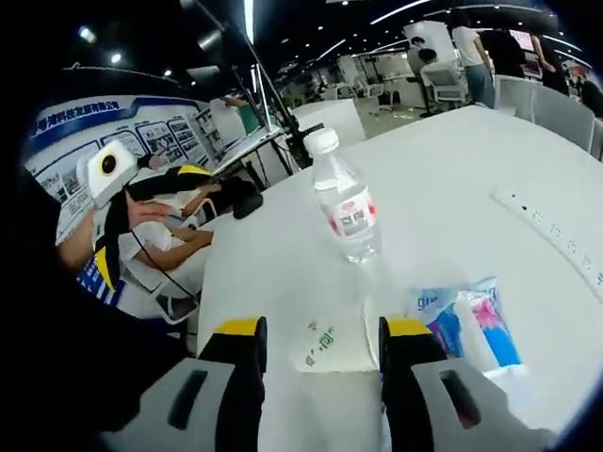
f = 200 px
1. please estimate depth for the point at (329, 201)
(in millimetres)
Close to 204 millimetres.
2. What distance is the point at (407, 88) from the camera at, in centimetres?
It's roughly 283.5 centimetres from the lens.
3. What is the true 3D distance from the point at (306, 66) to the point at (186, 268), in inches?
Around 201.6 inches, point to point.
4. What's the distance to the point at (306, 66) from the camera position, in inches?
144.3 inches or so.
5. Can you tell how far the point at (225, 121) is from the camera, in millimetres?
About 1571 millimetres from the camera.
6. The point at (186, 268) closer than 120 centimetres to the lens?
yep
